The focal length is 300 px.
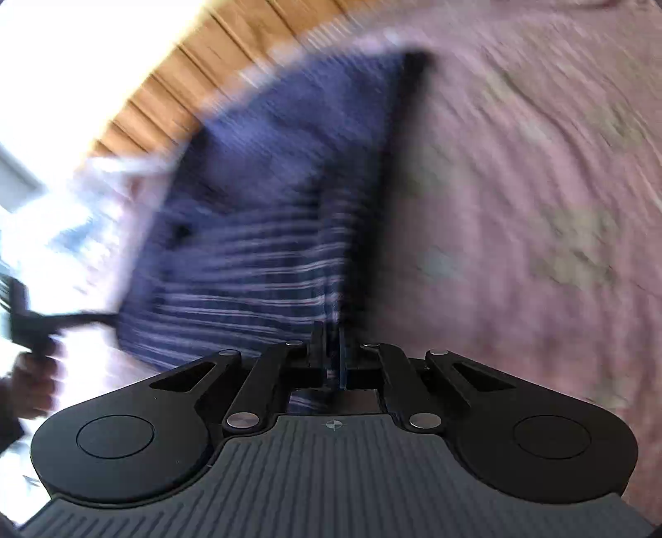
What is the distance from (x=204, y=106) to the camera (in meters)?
0.550

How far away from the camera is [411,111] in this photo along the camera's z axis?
264mm

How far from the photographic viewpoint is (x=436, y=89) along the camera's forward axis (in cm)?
26.3

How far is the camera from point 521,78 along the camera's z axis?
0.216m

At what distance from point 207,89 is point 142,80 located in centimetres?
15.5

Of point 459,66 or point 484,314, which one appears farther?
point 459,66

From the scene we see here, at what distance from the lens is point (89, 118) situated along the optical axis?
521 millimetres

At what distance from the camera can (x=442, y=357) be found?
0.084 metres

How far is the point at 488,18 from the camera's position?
0.285 m

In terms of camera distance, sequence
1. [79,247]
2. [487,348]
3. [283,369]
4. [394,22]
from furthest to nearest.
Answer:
[79,247], [394,22], [487,348], [283,369]

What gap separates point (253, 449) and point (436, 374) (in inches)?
2.01

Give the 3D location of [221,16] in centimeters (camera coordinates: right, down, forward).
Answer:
(-19.1, -42.4, 39.1)

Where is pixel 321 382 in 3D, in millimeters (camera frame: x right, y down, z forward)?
(-3, 38, 90)

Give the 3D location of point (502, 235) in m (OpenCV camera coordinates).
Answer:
(0.106, -0.015, 0.170)

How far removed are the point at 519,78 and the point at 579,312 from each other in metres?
0.227

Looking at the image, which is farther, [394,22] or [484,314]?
[394,22]

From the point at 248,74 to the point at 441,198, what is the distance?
1.578ft

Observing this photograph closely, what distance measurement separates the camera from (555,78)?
0.195 metres

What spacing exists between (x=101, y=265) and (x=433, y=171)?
0.737 meters

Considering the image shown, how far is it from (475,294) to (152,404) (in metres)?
0.164

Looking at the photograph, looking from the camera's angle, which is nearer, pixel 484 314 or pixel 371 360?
pixel 371 360

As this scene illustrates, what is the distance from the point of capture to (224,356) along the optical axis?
3.24 inches

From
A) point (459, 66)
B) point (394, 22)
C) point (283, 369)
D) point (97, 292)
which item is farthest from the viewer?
point (97, 292)
